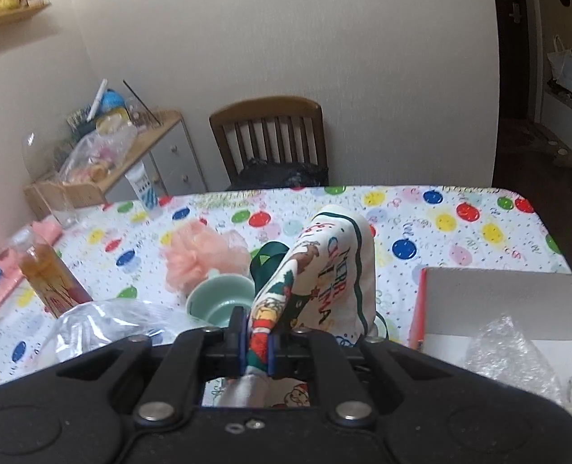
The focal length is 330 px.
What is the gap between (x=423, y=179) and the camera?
4.341ft

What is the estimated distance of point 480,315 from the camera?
322 mm

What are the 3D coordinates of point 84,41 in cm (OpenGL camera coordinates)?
(-84.8, 83.7, -108.3)

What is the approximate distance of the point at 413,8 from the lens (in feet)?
3.015

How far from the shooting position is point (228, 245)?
0.453m

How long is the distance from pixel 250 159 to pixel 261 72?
14.48 inches

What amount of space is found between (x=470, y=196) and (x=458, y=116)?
76.8 cm

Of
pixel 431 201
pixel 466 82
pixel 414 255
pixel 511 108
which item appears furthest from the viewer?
pixel 511 108

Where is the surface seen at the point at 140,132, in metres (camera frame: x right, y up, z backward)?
(-0.560, 0.392, -1.177)

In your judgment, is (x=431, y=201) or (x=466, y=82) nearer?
(x=431, y=201)

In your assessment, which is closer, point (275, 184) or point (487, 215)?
point (487, 215)

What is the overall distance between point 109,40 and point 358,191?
1.212 m

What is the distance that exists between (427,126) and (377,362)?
51.43 inches

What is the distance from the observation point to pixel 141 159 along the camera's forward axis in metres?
1.009

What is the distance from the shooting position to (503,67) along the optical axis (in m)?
2.158

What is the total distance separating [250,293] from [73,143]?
969 mm

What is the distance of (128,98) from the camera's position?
1.228 m

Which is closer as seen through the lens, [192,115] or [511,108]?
[192,115]

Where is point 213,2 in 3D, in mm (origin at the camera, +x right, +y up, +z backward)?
(-241, 833, -988)

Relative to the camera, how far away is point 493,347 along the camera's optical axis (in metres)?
0.288

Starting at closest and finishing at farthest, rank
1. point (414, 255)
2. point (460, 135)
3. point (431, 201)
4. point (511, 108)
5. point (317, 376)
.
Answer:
point (317, 376) < point (414, 255) < point (431, 201) < point (460, 135) < point (511, 108)

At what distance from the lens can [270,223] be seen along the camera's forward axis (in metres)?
0.601

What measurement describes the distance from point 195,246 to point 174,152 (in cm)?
89.8
